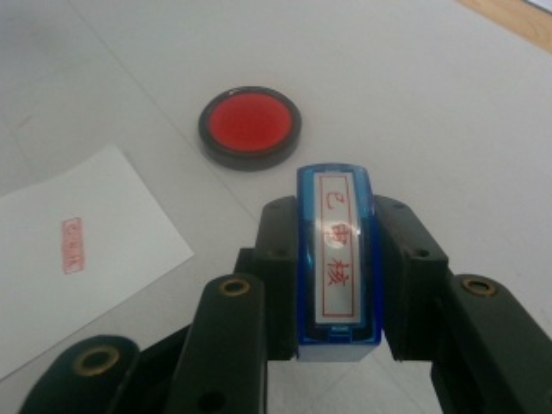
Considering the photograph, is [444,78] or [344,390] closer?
[344,390]

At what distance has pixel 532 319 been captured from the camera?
5.9cm

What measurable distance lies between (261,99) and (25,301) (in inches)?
7.27

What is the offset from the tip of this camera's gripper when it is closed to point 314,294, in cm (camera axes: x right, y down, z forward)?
(-0.7, 1.4, -2.4)

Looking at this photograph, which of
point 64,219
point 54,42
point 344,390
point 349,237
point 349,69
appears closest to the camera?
point 349,237

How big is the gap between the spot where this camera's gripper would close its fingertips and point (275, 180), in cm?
13.3

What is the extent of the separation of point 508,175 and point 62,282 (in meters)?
0.277

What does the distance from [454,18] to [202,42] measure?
23.5 cm

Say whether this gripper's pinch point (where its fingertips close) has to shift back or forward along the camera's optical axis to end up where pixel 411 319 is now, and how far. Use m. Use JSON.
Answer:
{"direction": "back", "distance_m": 0.036}

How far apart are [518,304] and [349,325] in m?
0.035

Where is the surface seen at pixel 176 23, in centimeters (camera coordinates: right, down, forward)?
(-8.8, -16.5, 34.1)

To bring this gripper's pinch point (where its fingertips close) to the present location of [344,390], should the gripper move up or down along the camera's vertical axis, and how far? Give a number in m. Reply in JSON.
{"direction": "down", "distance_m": 0.080}

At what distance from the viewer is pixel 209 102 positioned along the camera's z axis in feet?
0.869

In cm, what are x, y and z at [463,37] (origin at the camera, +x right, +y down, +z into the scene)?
(16.9, -15.3, 32.5)

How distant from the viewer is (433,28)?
1.095ft

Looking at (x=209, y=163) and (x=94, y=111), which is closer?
(x=209, y=163)

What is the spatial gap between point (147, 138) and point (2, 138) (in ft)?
0.322

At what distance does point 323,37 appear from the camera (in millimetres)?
328

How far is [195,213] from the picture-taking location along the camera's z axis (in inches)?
9.05

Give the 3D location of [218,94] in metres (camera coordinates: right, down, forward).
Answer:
(-0.043, -0.086, 0.288)

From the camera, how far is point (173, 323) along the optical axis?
0.194 m

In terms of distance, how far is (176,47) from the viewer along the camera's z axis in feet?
1.053

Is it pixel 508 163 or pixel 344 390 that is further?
pixel 508 163

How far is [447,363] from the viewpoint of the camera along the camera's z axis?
70 mm

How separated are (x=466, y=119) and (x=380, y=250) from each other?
0.227m

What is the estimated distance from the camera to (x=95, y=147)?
26.2cm

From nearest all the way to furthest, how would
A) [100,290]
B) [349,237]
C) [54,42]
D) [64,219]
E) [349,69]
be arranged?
[349,237]
[100,290]
[64,219]
[349,69]
[54,42]
